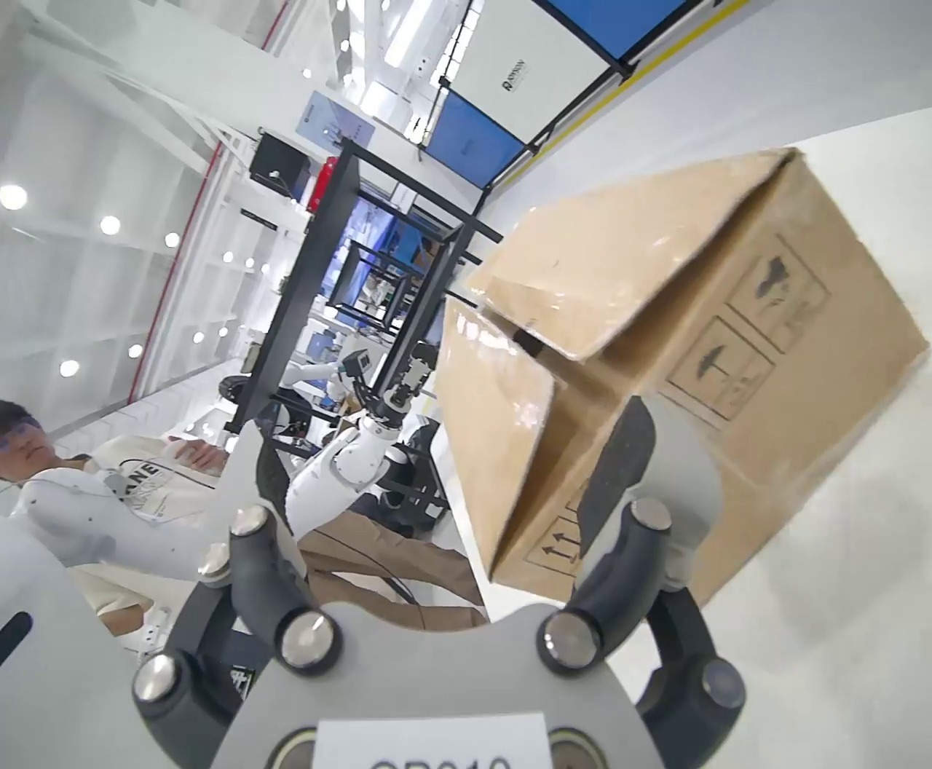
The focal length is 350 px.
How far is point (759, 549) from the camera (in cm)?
21.9
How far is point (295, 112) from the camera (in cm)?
319.2
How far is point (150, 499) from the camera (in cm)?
75.0
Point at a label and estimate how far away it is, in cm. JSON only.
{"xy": [486, 740], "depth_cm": 5.4}
